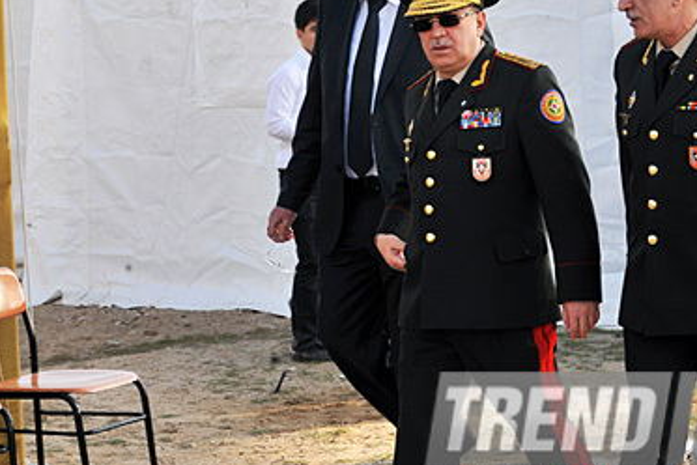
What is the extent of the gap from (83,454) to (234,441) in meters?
2.27

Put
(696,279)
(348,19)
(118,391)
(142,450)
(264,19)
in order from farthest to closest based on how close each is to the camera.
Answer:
(264,19), (118,391), (142,450), (348,19), (696,279)

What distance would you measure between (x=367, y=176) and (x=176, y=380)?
4.72 meters

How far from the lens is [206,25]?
1246 cm

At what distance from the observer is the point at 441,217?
487 centimetres

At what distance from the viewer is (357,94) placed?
5707mm

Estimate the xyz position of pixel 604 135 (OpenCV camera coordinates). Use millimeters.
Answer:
(1693, -643, 11099)

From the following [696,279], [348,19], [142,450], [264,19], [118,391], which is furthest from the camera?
[264,19]

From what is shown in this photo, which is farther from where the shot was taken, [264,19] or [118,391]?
[264,19]

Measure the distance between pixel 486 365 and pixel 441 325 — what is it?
0.18 m

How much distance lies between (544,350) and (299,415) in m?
4.01

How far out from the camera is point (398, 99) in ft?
18.3

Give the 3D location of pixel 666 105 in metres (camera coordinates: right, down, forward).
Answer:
(0.88, -0.35, 4.65)

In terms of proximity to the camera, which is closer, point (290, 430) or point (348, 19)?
point (348, 19)

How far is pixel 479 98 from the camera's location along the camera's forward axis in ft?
15.9

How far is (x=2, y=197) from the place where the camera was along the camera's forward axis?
668 cm

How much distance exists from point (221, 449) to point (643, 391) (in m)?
3.58

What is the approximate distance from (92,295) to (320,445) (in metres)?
5.58

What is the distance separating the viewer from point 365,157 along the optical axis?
5660 millimetres

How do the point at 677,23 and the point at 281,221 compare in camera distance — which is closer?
the point at 677,23

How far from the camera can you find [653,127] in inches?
184

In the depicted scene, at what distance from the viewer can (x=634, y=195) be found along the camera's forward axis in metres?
4.76

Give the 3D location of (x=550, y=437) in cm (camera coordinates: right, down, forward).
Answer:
(59, 61, 495)
